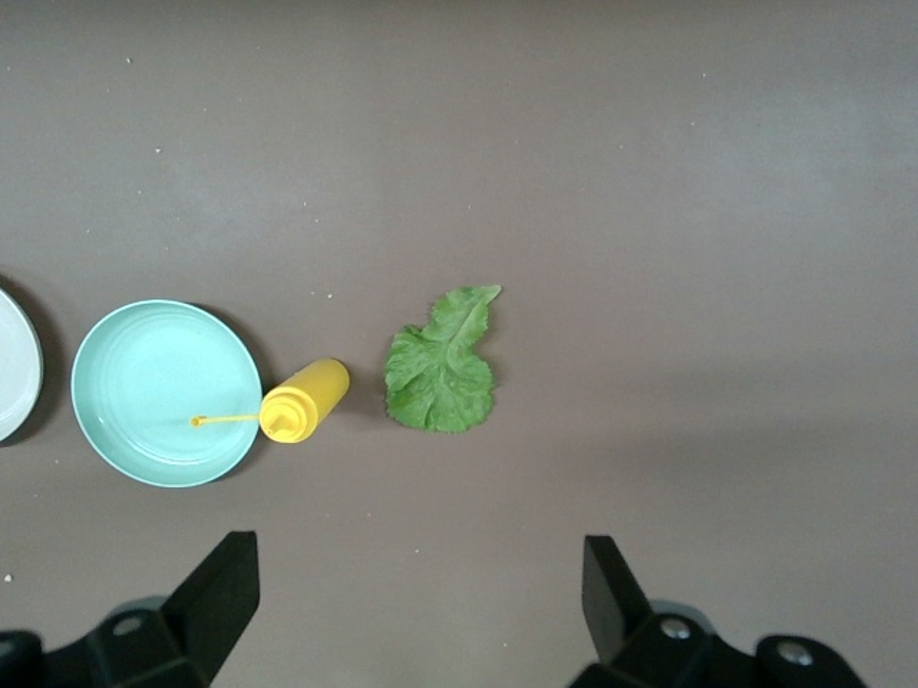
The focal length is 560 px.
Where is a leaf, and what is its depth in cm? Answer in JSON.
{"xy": [438, 380], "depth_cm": 57.7}
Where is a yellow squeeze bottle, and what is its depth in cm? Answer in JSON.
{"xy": [297, 404], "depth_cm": 44.0}
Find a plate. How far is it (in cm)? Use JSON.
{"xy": [158, 364], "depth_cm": 58.3}
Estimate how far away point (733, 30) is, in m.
0.530
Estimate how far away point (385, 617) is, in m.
0.630
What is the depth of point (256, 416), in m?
0.579
